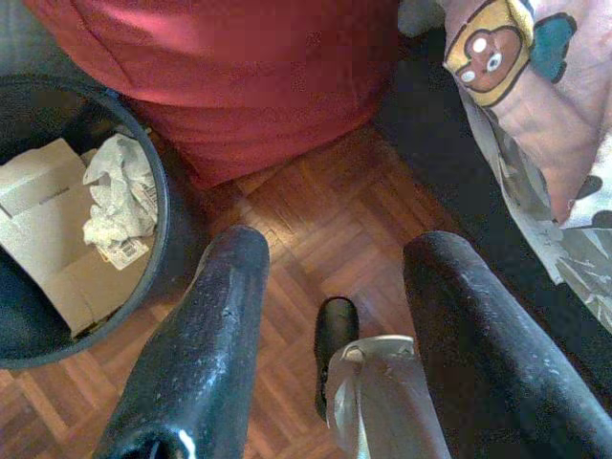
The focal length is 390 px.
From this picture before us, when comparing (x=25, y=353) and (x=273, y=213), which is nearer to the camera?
(x=25, y=353)

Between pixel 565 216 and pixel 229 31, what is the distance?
32.7cm

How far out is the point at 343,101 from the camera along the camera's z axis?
549mm

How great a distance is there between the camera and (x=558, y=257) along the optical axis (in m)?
0.434

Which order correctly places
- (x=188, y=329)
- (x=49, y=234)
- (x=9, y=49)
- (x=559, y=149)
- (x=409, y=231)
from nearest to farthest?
(x=188, y=329), (x=559, y=149), (x=9, y=49), (x=49, y=234), (x=409, y=231)

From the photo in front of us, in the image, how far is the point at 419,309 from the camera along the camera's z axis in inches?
3.75

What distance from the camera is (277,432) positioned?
2.059 ft

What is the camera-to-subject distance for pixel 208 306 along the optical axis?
0.066m

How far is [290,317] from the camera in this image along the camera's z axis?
2.141 ft

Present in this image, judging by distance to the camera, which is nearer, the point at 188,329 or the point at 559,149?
the point at 188,329

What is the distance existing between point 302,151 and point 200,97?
0.219 metres

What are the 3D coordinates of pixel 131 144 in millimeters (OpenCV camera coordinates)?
(-219, -104, 474)

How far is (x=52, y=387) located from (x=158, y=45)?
610mm

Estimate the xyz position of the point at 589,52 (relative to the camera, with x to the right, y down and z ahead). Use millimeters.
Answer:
(194, -121, 261)

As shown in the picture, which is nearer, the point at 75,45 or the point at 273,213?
the point at 75,45

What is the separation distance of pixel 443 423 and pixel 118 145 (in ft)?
1.603

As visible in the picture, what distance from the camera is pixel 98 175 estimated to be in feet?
1.571

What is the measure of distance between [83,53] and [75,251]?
0.887 ft

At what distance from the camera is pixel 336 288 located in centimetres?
65.5

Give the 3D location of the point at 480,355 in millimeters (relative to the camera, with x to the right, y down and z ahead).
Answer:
(29, 21, 64)

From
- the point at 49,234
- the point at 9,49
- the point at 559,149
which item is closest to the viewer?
the point at 559,149

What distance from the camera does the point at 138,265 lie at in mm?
501
